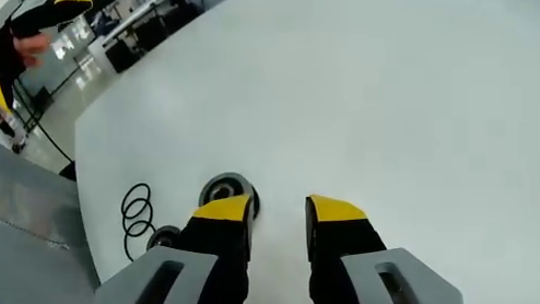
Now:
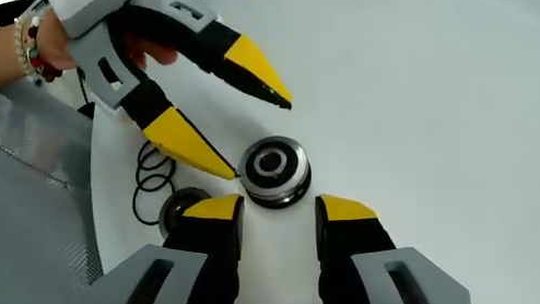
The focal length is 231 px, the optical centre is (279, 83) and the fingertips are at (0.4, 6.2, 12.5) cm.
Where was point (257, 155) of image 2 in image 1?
[211, 192]
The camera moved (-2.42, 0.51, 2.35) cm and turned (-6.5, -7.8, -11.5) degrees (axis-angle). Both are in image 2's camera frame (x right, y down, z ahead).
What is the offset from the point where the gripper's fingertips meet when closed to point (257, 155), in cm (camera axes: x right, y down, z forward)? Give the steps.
Match in image 1: (211, 192)
Lens distortion: too large to triangulate
Depth by eye ≈ 13.3 cm
Right of the camera ≈ -1.3 cm
Down from the camera ≈ 4.3 cm
Offset = (right, down, depth) - fingertips = (-1.3, 4.3, 13.3) - (0.4, 6.2, 12.5) = (-1.7, -1.9, 0.8) cm
Is that point where the fingertips would close? no
